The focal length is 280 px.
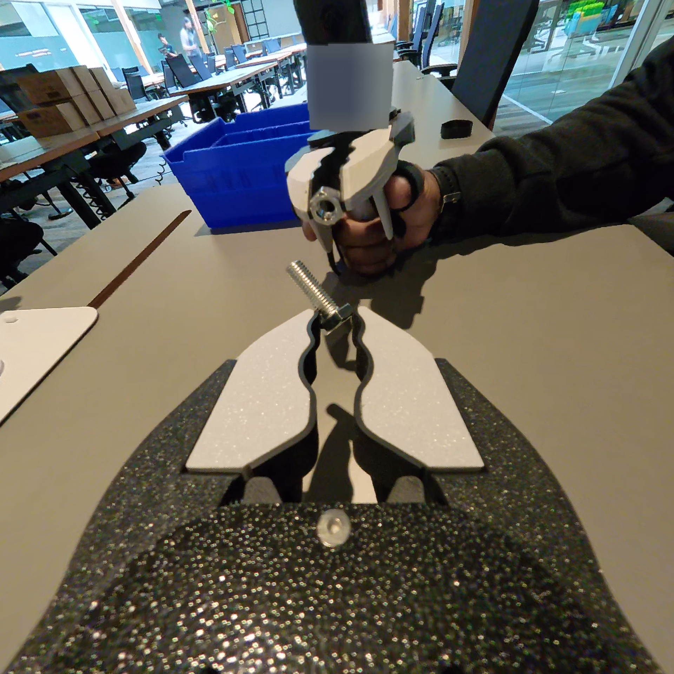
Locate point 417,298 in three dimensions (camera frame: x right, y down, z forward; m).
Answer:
(0.074, -0.036, 0.262)

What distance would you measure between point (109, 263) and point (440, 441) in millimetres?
495

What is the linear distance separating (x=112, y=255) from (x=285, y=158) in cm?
29.1

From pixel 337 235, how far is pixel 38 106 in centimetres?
283.1

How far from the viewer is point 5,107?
174.33 inches

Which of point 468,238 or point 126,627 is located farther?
point 468,238

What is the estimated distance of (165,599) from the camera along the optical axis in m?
0.042

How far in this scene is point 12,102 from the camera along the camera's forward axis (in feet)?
6.027

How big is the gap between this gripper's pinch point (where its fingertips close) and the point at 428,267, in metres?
0.186

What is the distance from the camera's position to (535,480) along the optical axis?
6.2 cm

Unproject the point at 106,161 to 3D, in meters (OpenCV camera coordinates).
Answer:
(-1.706, -1.301, 2.093)

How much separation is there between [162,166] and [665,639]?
4.395 meters

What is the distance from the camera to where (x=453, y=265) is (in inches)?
11.35

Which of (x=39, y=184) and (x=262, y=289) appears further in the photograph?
(x=39, y=184)

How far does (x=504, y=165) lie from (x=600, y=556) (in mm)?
312

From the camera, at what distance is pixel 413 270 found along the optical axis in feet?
0.958

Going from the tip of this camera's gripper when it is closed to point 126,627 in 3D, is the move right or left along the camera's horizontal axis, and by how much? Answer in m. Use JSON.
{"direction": "left", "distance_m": 0.029}

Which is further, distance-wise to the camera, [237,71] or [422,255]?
[237,71]

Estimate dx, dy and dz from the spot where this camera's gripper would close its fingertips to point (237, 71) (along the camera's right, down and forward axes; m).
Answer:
(-1.395, -3.695, 3.806)

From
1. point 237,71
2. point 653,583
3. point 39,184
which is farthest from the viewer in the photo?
point 237,71

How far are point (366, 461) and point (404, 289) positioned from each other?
8.75 inches

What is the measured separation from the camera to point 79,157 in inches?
61.81

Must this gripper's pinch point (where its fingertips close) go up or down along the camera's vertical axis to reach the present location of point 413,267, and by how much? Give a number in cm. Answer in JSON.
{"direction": "up", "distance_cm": 6.3}

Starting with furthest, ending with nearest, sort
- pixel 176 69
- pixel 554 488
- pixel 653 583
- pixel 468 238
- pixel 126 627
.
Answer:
pixel 176 69, pixel 468 238, pixel 653 583, pixel 554 488, pixel 126 627

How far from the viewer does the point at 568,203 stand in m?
0.290

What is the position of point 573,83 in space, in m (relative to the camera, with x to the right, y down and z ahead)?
(2.641, -2.837, 3.159)

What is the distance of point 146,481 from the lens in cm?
6.0
